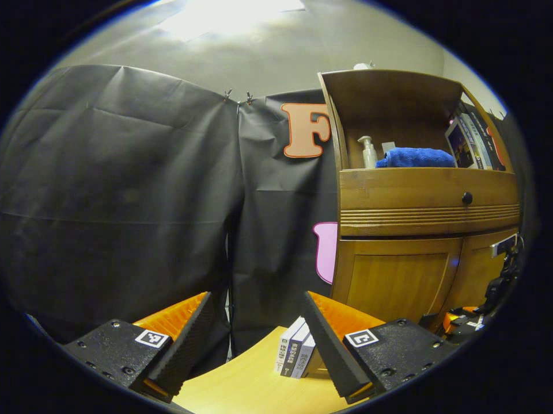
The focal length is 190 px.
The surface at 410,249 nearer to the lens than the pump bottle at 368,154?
Yes
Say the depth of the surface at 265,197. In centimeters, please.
71.4 cm
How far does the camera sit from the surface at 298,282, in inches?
27.7 in
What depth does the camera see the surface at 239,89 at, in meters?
0.905 m
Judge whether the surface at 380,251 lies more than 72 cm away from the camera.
No
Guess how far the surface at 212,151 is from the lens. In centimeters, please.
63.2 cm
